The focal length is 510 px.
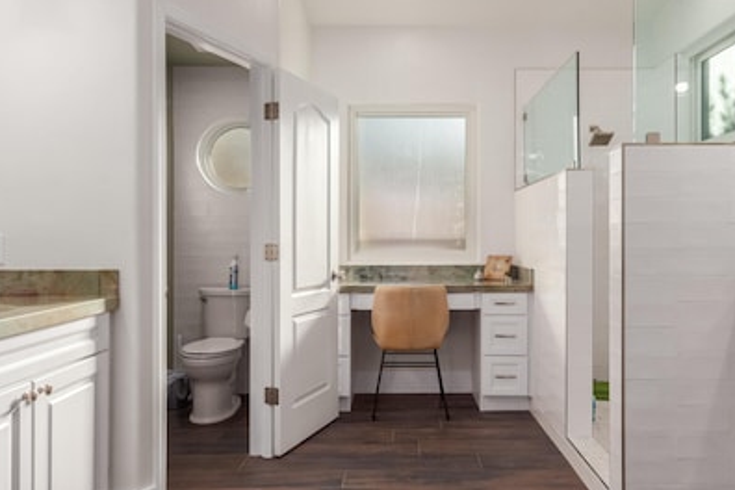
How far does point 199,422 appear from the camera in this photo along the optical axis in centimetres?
327

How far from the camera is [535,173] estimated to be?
11.1 ft

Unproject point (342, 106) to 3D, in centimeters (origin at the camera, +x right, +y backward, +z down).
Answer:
(-17, -392, -105)

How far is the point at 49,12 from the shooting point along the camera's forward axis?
6.67ft

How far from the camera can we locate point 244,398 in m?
3.76

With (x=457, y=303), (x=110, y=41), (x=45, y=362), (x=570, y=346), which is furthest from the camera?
(x=457, y=303)

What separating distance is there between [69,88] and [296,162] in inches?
43.3

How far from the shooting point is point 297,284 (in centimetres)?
285

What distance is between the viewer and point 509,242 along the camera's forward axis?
381 centimetres

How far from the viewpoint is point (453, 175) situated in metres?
3.90

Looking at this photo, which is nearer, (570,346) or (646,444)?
(646,444)

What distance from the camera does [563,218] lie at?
2.59 metres

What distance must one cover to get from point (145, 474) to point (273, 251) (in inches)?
44.5

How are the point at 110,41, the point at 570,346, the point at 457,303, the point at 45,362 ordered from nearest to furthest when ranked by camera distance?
the point at 45,362 < the point at 110,41 < the point at 570,346 < the point at 457,303

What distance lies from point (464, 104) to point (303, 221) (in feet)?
5.67

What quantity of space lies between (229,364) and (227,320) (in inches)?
18.4

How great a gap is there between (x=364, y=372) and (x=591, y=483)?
1927 millimetres

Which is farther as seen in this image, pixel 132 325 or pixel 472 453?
pixel 472 453

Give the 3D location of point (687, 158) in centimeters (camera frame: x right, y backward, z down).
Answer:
(121, -183, -32)

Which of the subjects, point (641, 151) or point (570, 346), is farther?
point (570, 346)

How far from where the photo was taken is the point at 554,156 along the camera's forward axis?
3.03 metres

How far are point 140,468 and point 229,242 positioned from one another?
2088 millimetres

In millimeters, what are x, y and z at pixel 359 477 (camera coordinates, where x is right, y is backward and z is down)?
(-29, -2444, 1095)
